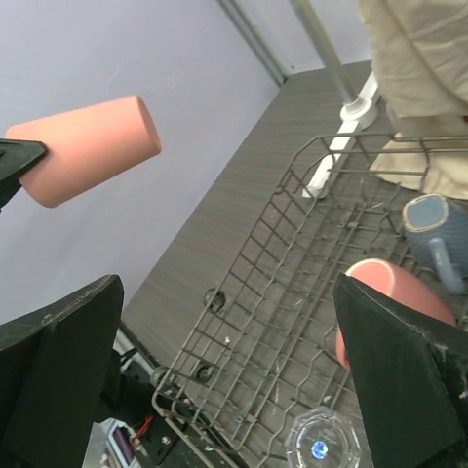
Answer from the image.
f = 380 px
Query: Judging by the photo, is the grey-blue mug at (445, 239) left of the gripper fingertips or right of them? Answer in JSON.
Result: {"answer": "right"}
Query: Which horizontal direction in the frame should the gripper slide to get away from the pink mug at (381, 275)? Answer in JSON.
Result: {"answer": "left"}
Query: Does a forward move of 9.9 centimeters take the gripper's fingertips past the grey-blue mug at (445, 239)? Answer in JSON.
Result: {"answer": false}
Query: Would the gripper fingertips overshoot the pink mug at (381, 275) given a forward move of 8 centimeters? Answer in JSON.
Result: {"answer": false}
